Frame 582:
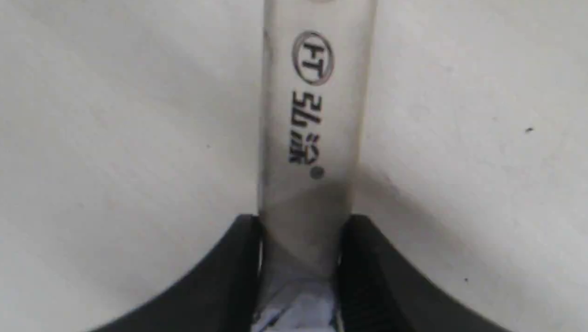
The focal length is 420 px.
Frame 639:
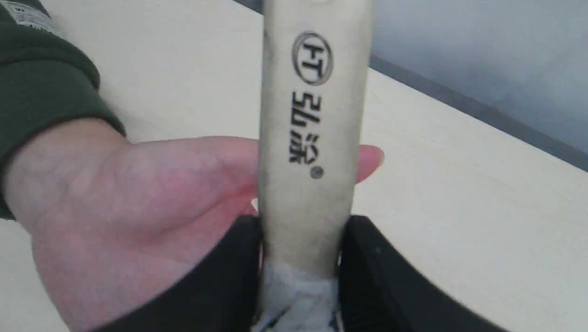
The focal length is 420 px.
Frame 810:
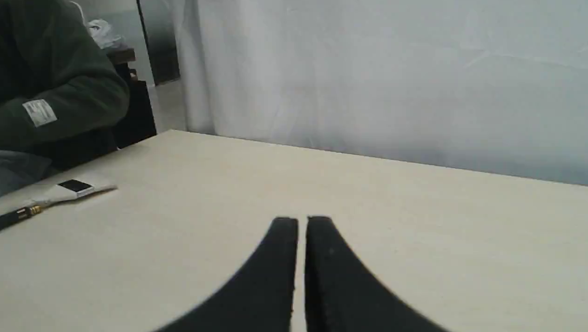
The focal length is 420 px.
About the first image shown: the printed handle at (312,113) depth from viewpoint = 9 centimetres
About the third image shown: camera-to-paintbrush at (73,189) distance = 72 centimetres
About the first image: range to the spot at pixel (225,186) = 14 centimetres
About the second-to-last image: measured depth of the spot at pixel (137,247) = 15 centimetres
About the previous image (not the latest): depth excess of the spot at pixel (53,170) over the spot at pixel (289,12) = 8 centimetres
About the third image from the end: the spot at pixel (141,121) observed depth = 14 centimetres
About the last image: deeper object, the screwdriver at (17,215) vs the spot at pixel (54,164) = the spot at pixel (54,164)
